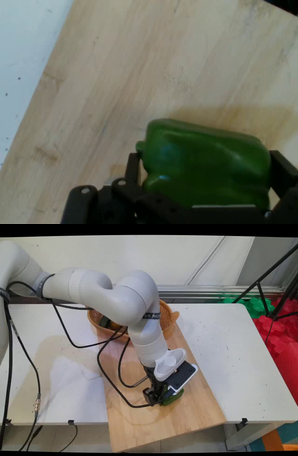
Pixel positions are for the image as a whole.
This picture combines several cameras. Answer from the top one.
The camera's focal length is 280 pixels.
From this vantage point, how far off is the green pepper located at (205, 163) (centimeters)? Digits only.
15.8
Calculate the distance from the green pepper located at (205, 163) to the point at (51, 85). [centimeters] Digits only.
15.1
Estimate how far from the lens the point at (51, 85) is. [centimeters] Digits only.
24.1
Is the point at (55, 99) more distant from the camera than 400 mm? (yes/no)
no
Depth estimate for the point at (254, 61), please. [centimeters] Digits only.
21.3
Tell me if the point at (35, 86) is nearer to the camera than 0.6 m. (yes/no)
yes
